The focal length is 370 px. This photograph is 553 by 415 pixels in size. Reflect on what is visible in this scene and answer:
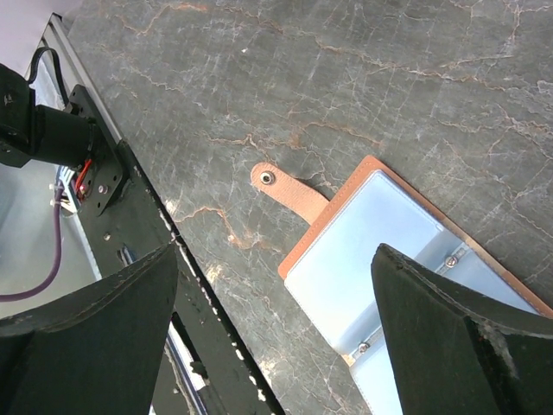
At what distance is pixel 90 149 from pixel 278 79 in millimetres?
263

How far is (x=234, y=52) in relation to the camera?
33.0cm

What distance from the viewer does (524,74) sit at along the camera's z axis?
0.629 ft

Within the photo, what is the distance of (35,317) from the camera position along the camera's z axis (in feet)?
0.251

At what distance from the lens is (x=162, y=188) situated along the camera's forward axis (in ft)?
1.210

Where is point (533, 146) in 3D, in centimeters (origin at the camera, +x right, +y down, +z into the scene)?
(12.9, -3.1, 18.5)

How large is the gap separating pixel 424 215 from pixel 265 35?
20.3cm

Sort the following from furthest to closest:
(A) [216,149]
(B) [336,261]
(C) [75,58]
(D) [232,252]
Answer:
(C) [75,58]
(A) [216,149]
(D) [232,252]
(B) [336,261]

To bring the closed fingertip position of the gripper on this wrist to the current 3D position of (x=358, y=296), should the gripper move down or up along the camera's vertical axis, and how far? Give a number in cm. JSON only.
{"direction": "down", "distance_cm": 3.5}

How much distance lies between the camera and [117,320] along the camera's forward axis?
0.092 m

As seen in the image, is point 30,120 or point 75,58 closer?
point 30,120

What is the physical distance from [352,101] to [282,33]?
0.311ft

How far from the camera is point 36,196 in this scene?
1.796ft

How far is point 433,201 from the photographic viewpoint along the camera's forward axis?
0.211m

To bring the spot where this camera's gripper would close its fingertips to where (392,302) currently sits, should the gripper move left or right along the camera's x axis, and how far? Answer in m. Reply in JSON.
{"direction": "right", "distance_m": 0.039}

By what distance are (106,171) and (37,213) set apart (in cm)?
20.0

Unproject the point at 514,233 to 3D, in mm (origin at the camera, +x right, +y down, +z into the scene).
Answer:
(119, 13, 185)

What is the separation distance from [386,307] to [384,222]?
93 millimetres

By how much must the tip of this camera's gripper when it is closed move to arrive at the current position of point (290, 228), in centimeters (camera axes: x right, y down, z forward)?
(1.1, -0.2, 11.9)

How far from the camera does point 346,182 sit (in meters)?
0.240

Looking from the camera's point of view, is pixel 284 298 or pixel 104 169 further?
pixel 104 169

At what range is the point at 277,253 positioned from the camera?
0.896 ft

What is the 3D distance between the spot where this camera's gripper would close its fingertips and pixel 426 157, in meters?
0.120

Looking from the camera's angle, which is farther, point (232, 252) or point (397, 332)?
point (232, 252)

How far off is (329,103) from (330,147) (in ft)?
0.105

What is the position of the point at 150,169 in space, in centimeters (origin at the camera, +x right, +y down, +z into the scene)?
(-13.0, -4.0, 38.6)

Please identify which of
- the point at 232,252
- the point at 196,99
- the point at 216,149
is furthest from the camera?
the point at 196,99
